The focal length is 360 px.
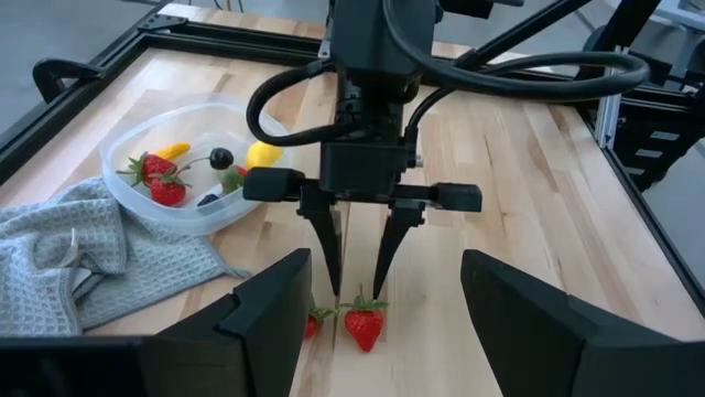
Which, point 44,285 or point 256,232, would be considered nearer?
point 44,285

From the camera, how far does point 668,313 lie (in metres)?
0.374

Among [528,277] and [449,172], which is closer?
[528,277]

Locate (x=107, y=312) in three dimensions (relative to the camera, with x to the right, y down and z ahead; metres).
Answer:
(-0.211, 0.092, 0.300)

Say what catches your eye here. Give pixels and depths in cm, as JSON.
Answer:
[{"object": "grey waffle-weave cloth", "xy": [100, 259], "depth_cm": 31.5}]

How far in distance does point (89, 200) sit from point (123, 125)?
16.4 centimetres

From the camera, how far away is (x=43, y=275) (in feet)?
0.852

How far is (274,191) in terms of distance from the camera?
0.912 ft

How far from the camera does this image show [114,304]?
30.5cm

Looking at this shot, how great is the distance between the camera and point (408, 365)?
1.016 ft

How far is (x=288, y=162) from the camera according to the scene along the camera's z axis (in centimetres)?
41.0

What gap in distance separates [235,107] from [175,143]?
0.091m

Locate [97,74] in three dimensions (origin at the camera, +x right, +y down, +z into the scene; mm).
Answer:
(-363, -182, 495)

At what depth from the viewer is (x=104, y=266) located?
1.032 feet

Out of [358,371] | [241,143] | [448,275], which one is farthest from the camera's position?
[241,143]

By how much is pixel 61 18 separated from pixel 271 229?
278.8 centimetres

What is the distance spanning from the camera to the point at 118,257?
32.1cm
